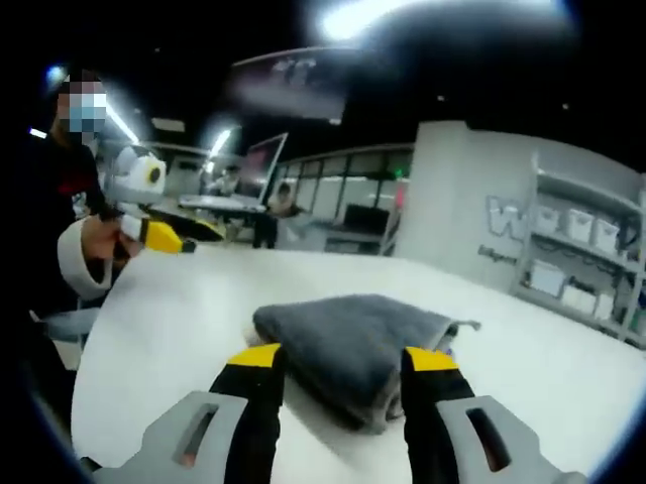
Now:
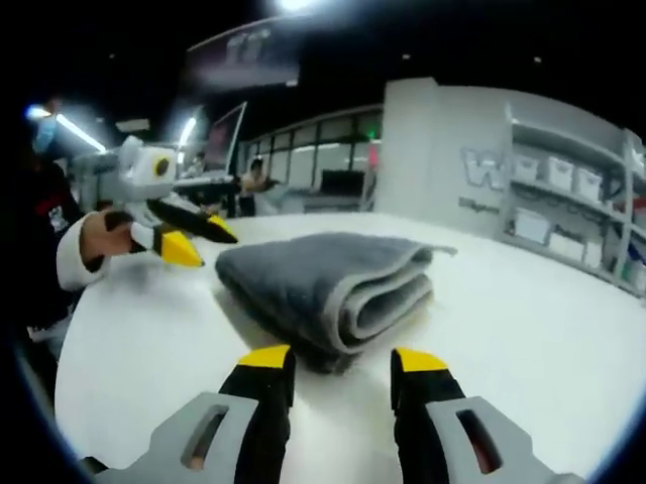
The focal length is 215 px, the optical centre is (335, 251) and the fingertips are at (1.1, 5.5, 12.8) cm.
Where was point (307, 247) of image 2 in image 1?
[343, 313]
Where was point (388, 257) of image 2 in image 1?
[423, 336]
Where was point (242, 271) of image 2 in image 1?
[283, 333]
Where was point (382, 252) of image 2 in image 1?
[416, 328]
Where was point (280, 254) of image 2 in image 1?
[317, 319]
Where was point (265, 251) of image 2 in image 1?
[303, 313]
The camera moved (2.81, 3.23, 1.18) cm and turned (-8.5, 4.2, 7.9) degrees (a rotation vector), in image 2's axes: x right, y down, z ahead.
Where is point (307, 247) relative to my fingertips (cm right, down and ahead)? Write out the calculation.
Same point in image 1: (343, 313)
Lens distortion: small
Corrected for the turn = (343, 313) rotated by (8.5, -4.2, -7.9) degrees = (333, 279)
Parallax in y = 279 - 247 = 32 px
Pixels from centre = 279 - 251 = 28 px
Depth = (focal length * move down - pixels from centre * move ahead) / parallax = (215 * 3.23 - 28 * 1.18) / 32 = (694.45 - 33.04) / 32 = 661.41 / 32 = 20.7 cm
Right of the camera = (x - centre x) * depth / focal length = (307 - 335) * 20.7 / 215 = -2.7 cm
Down from the camera = (y - centre y) * depth / focal length = (247 - 251) * 20.7 / 215 = -0.4 cm
From the fingertips = (right, down, depth) - fingertips = (-2.7, -0.4, 20.7) - (1.1, 5.5, 12.8) = (-3.8, -5.9, 7.9) cm
Would the fingertips close on that exact spot? no
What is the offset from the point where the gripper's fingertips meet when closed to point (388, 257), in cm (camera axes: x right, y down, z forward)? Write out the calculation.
Same point in image 1: (423, 336)
Lens distortion: too large to triangulate
Depth: about 17.0 cm
Right of the camera = (x - centre x) * depth / focal length = (388 - 335) * 17.0 / 215 = 4.2 cm
Down from the camera = (y - centre y) * depth / focal length = (257 - 251) * 17.0 / 215 = 0.5 cm
From the fingertips = (right, down, depth) - fingertips = (4.2, 0.5, 17.0) - (1.1, 5.5, 12.8) = (3.1, -5.0, 4.2) cm
Would the fingertips close on that exact spot? no
